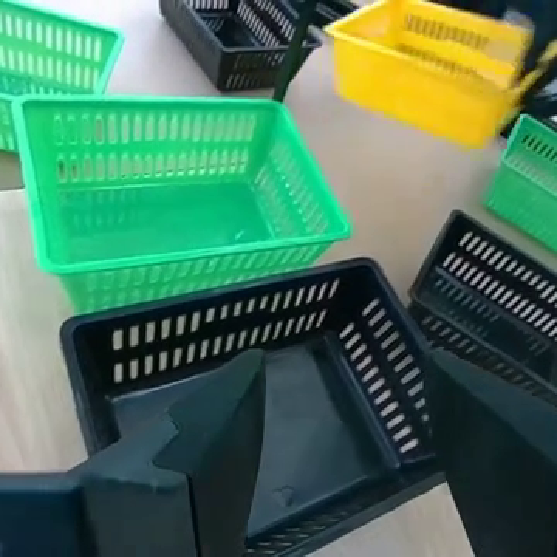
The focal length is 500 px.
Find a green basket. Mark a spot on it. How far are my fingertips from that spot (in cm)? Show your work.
Where the fingertips would meet: pixel (347, 370), depth: about 11.0 cm
Green basket: pixel (184, 206), depth: about 32.6 cm
Ahead = object depth - fingertip depth = 32.6 - 11.0 = 21.6 cm
Right of the fingertips: about -8.6 cm
Down from the fingertips: about -6.9 cm
Straight-line distance = sqrt(ahead^2 + right^2 + down^2) = sqrt(21.6^2 + (-8.6)^2 + (-6.9)^2) = 24.3 cm
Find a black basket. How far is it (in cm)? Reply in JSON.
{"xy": [498, 310], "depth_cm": 41.5}
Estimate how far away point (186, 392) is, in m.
0.26
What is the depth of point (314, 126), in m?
0.49
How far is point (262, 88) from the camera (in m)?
0.50
